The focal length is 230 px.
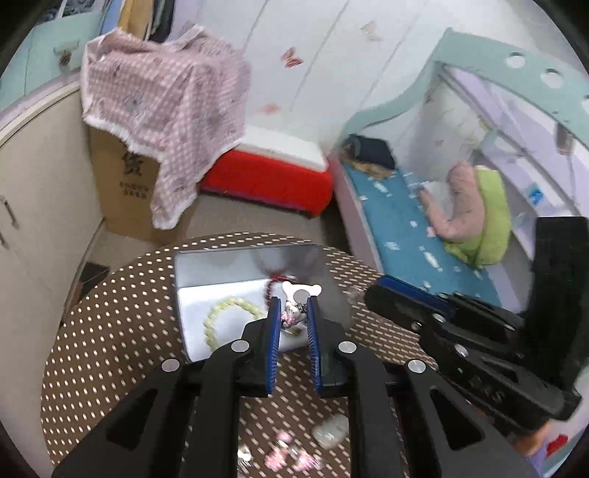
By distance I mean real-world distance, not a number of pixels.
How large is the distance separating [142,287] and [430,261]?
1.15 m

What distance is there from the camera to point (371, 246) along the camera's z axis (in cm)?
92.1

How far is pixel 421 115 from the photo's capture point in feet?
4.00

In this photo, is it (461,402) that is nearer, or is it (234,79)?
(461,402)

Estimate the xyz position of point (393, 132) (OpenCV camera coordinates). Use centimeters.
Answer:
(68.3, -79.7, 133.6)

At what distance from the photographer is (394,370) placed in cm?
6.9

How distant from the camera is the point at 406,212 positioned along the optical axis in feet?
3.92

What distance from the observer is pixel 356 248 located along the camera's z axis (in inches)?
40.32

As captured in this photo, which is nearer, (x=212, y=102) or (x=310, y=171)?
(x=212, y=102)

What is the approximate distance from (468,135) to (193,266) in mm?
2069

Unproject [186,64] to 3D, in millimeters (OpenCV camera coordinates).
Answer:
(-300, -503, 422)

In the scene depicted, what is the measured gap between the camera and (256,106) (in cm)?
118.2

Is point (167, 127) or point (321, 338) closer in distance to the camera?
point (321, 338)

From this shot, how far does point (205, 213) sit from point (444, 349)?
129.7 cm

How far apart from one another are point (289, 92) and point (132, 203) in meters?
1.05

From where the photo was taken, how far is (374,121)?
49.81 inches

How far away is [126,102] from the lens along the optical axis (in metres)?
0.45

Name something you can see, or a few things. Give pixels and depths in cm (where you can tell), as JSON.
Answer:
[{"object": "open grey metal box", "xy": [206, 263], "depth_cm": 19.3}, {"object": "white bear-shaped charm", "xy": [301, 292]}, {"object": "covered carton", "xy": [125, 177], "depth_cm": 68.7}, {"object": "brown polka-dot cloth", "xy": [122, 331], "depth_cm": 16.2}, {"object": "red stool", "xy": [269, 177], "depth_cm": 121.5}, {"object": "pale green bead bracelet", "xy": [228, 316]}]
